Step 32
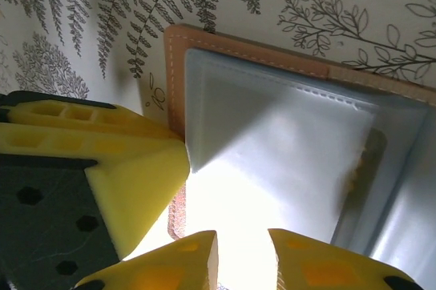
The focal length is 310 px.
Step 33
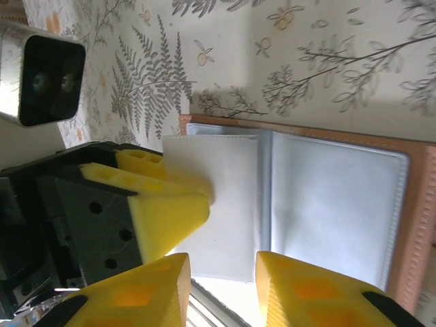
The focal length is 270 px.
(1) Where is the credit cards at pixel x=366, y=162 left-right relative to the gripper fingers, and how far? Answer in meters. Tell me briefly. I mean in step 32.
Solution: Around 0.032 meters to the right.
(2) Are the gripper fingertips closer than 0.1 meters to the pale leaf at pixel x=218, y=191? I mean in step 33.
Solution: yes
